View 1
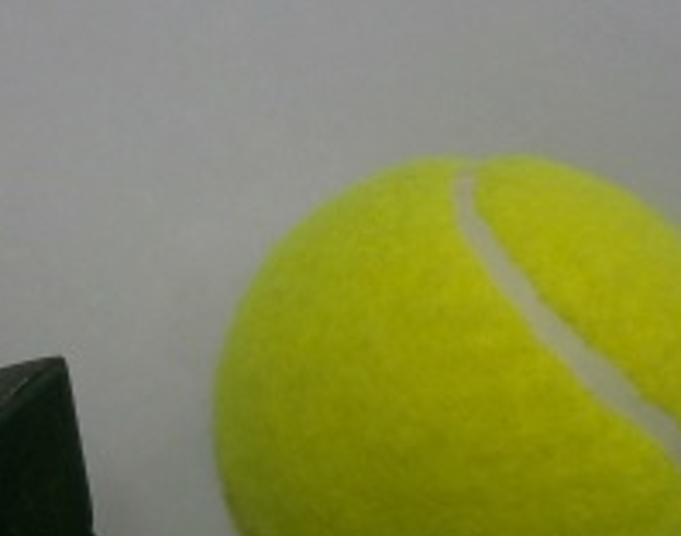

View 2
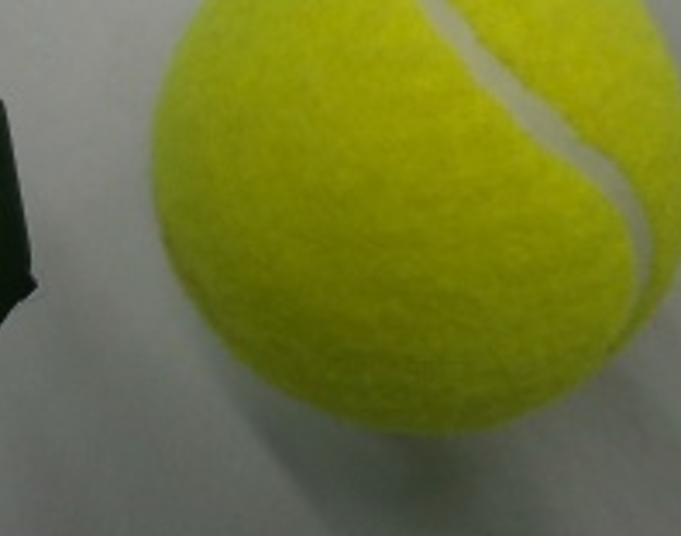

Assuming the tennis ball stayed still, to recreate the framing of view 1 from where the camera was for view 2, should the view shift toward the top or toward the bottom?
toward the top

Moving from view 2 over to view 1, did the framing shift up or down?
up

